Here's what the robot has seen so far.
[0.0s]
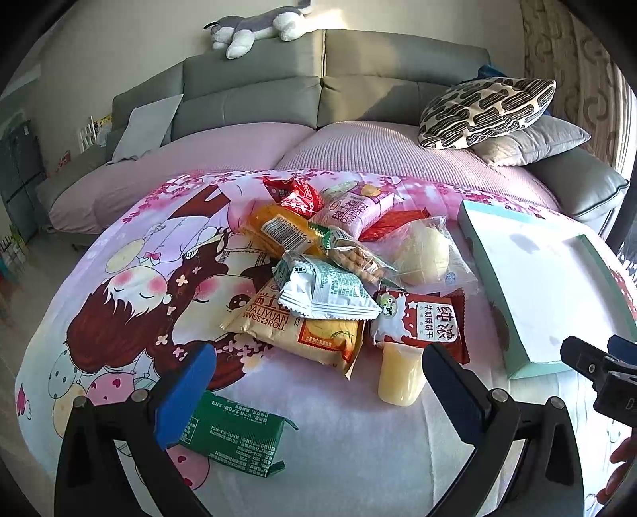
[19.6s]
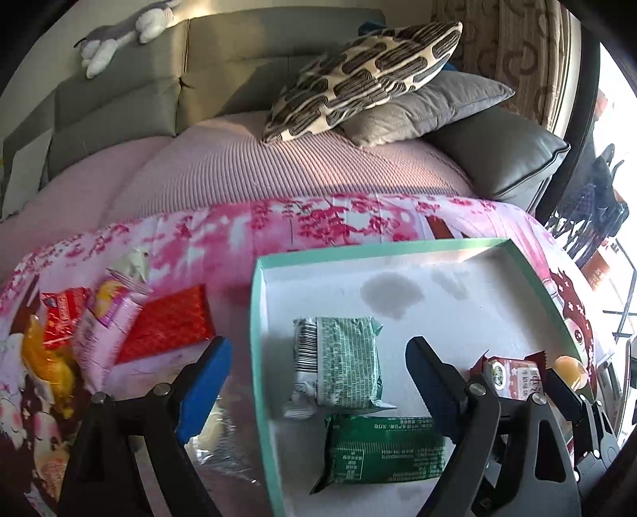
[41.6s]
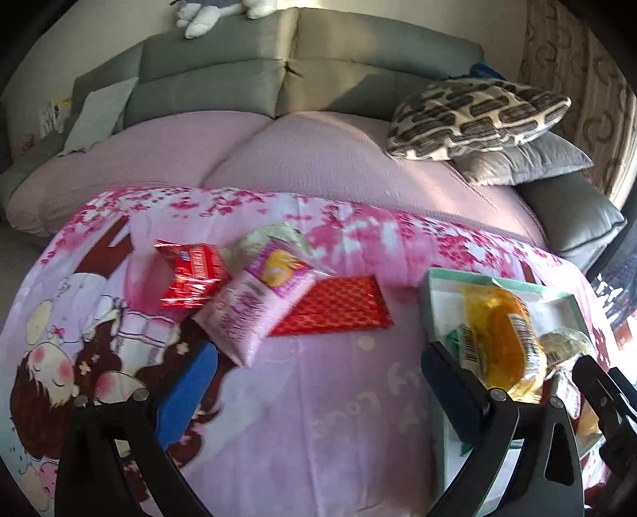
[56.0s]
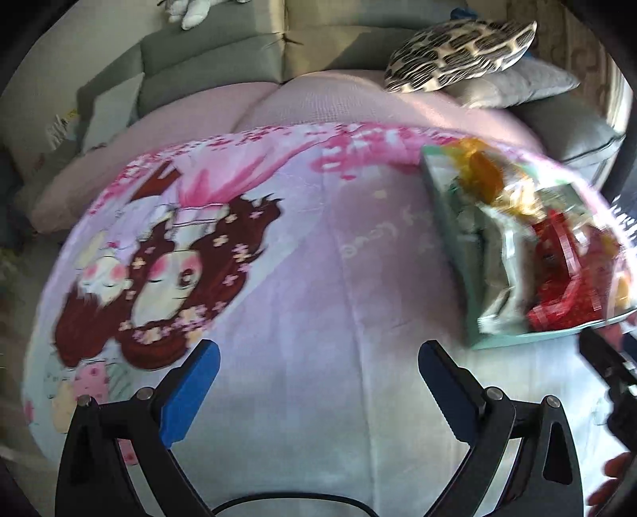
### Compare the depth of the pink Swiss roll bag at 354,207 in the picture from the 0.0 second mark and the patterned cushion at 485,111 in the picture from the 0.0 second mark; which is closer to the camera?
pink Swiss roll bag

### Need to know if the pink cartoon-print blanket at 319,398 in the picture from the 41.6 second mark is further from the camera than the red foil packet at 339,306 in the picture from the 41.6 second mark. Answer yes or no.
No

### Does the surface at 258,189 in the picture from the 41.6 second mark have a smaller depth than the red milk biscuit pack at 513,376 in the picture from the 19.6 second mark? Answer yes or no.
No

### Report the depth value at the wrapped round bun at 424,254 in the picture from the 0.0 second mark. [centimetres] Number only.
18.7

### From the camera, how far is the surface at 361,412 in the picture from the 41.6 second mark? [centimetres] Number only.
15.9

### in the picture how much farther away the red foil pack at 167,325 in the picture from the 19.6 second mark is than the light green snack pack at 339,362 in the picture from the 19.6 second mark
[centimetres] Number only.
3.1

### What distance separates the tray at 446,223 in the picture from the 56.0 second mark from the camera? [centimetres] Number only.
18.3

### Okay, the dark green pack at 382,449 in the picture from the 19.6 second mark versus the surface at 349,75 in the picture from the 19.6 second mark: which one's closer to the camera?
dark green pack at 382,449 in the picture from the 19.6 second mark

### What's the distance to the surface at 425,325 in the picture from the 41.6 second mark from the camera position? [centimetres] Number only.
20.2

